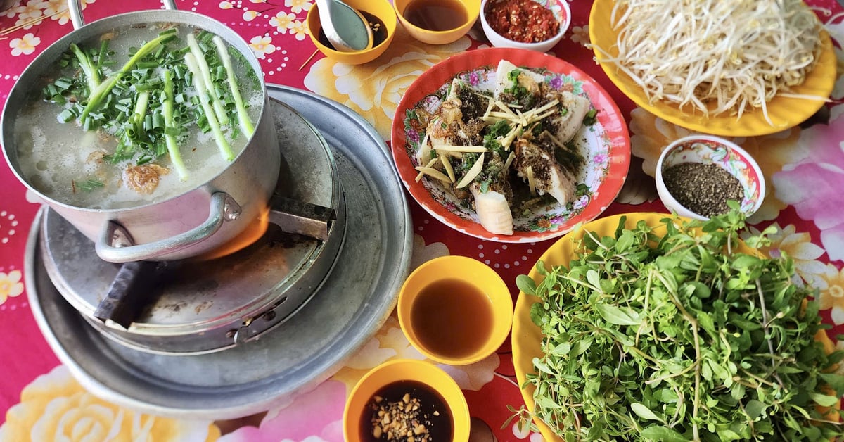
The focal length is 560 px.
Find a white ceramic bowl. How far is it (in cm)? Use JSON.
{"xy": [718, 158], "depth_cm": 50.3}
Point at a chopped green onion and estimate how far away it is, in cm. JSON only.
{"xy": [233, 88], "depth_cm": 39.9}
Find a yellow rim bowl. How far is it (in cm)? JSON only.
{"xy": [472, 278], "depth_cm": 45.9}
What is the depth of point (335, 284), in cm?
46.9
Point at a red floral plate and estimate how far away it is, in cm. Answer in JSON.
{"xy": [590, 144], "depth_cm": 52.7}
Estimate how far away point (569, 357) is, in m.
0.372
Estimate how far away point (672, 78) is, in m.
0.539
